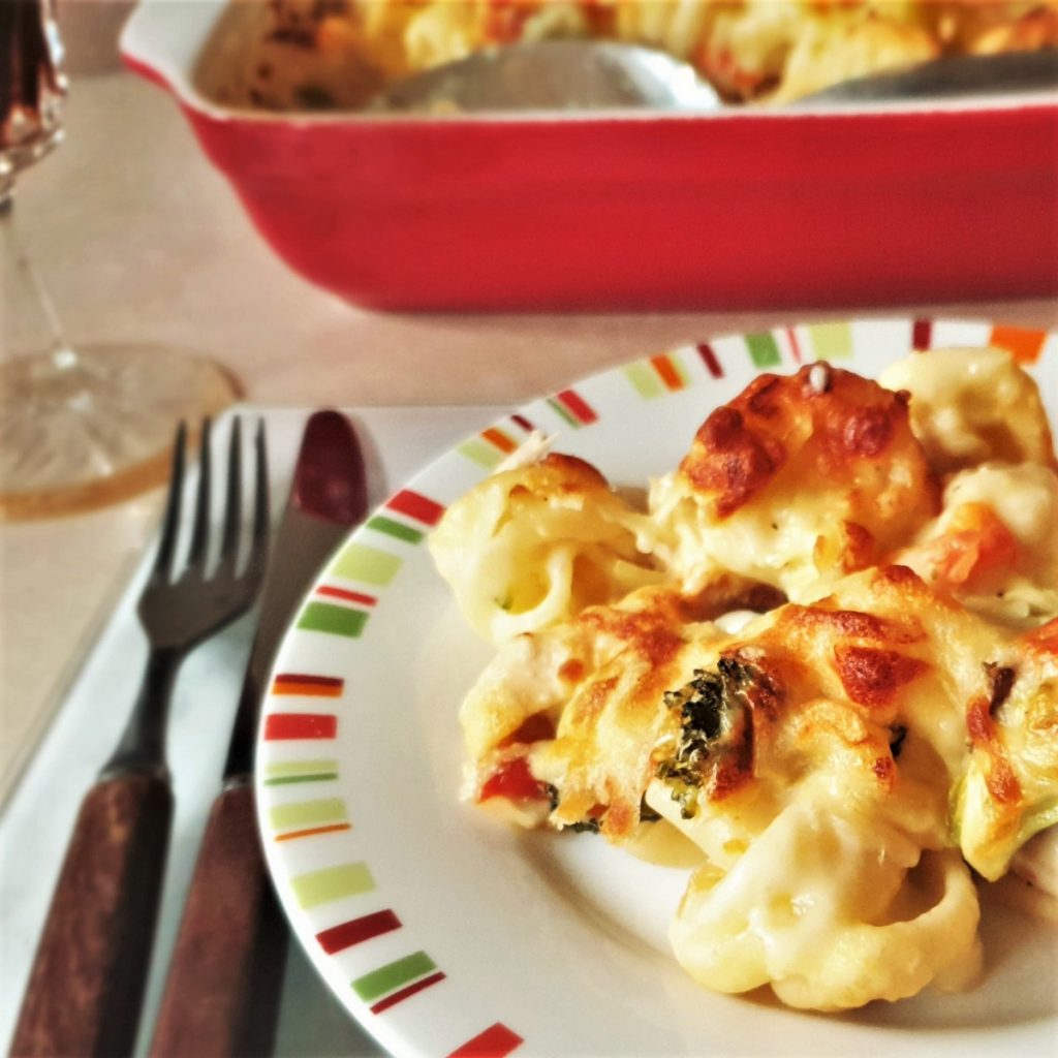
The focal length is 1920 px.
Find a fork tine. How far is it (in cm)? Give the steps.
Pixel: (172, 509)
Edges: (161, 581), (184, 423)
Size in the image = sqrt((184 - 161)**2 + (581 - 423)**2) = 160 px
Actual size ~ 3.7 cm
Distance = focal length * actual size / size in the image = 1920 * 3.7 / 160 = 44.4 cm
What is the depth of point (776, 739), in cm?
28.7
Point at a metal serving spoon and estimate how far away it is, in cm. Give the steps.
Pixel: (553, 82)
Edges: (365, 106), (708, 85)
Size in the image = sqrt((708 - 365)**2 + (106 - 85)**2) = 344 px
Actual size ~ 9.5 cm
Distance = focal length * actual size / size in the image = 1920 * 9.5 / 344 = 53.0 cm
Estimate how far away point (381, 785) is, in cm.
32.1
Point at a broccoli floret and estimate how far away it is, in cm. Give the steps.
Pixel: (712, 729)
Edges: (680, 813), (740, 659)
Size in the image = sqrt((740 - 680)**2 + (813 - 659)**2) = 165 px
Actual size ~ 2.5 cm
Distance = focal length * actual size / size in the image = 1920 * 2.5 / 165 = 29.1 cm
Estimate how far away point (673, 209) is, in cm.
46.4
